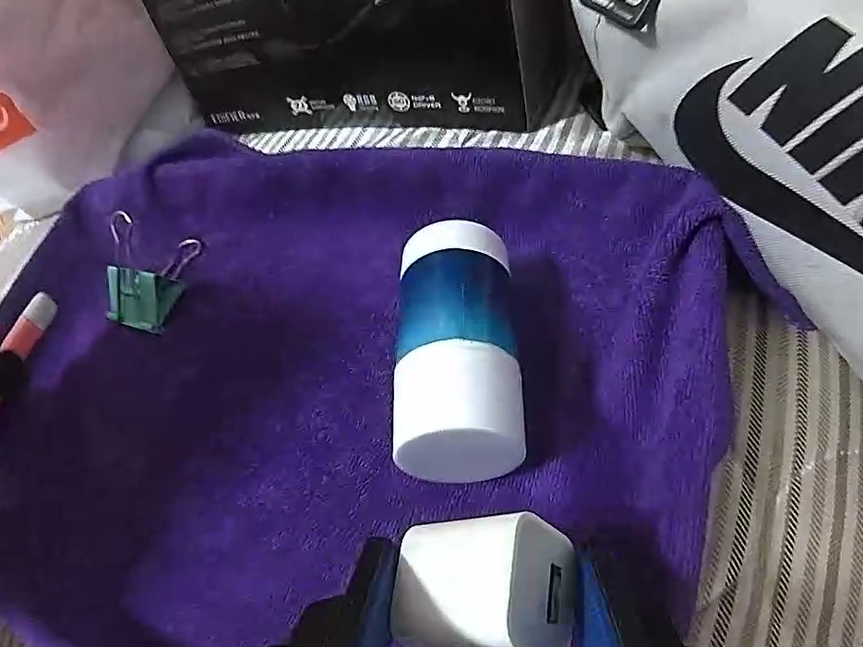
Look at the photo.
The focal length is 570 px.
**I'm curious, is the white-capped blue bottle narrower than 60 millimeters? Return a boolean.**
true

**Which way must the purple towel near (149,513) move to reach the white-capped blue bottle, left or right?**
right

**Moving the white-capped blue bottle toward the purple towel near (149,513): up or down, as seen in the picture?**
down

